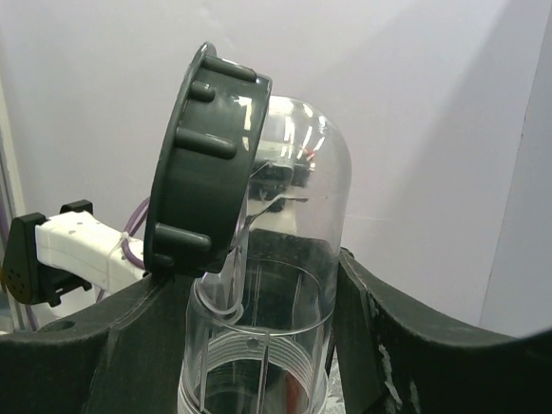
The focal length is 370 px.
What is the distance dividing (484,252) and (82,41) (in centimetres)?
95.2

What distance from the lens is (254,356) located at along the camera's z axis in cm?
12.0

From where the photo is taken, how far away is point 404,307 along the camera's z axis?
0.088 metres

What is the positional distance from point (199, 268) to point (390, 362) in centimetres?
5.1

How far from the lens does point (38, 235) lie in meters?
0.417

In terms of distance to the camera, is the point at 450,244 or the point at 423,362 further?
the point at 450,244

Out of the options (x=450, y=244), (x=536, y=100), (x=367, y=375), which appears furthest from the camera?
(x=450, y=244)

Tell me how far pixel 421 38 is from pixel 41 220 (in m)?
0.714

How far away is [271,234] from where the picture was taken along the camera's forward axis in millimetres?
115

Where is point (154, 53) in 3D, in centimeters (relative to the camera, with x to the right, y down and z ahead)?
(-22.2, -28.0, 67.3)

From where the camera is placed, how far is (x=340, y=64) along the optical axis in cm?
71.8

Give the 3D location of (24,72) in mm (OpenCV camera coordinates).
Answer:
(-454, -243, 655)

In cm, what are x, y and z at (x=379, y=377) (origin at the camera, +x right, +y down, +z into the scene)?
(2.2, 3.7, 8.1)

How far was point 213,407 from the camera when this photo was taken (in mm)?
124

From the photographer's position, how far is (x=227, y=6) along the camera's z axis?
0.665 metres

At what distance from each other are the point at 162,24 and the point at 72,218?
41.1cm

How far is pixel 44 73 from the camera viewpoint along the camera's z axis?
66.0cm

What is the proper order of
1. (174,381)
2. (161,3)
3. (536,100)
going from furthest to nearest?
(536,100) > (161,3) > (174,381)

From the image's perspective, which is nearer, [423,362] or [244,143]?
[423,362]

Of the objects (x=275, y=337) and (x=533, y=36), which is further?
(x=533, y=36)

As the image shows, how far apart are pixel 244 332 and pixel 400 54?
73.7 centimetres

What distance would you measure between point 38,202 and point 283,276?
773 mm

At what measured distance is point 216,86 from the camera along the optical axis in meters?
0.098
